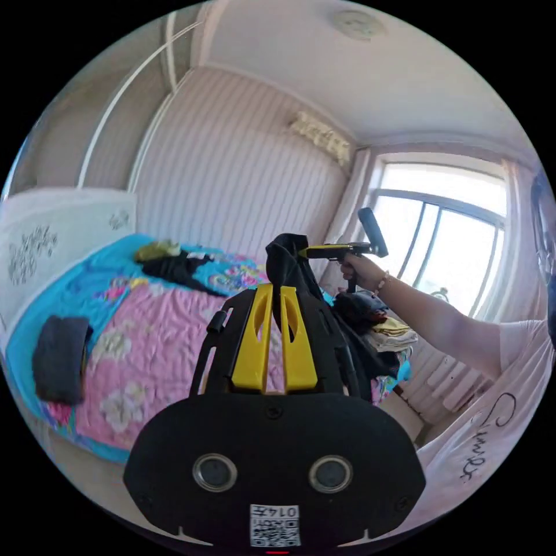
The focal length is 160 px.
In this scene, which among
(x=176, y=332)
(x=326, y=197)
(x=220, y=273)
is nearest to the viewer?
(x=176, y=332)

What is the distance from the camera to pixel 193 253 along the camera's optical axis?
64.79 inches

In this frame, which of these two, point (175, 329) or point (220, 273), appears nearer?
point (175, 329)

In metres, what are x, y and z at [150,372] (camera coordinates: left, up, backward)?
(0.459, -0.314, -0.411)

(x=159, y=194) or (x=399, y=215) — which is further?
(x=399, y=215)

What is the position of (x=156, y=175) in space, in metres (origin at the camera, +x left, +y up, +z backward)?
(1.666, 1.442, -1.501)

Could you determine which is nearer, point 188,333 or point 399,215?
point 188,333

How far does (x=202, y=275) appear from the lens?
4.443 ft

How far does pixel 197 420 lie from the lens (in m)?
0.04

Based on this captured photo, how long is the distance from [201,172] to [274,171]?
3.510 ft

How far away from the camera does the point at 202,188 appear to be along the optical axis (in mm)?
1859

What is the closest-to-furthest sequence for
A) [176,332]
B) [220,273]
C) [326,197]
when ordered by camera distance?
[176,332] < [220,273] < [326,197]

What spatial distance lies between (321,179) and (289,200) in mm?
728

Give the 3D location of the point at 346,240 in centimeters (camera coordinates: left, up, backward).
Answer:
(-112.0, 74.0, -258.5)

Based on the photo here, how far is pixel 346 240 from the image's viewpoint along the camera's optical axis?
2594mm

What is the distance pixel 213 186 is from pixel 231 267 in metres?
1.22

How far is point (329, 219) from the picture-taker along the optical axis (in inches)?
112.39

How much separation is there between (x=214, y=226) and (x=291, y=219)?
124.2 cm

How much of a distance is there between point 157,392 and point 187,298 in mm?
656

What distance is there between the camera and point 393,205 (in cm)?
216.5

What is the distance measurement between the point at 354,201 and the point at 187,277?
9.086ft

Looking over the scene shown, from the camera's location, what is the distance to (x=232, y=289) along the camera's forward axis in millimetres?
1305

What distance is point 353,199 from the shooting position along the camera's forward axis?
2449 millimetres
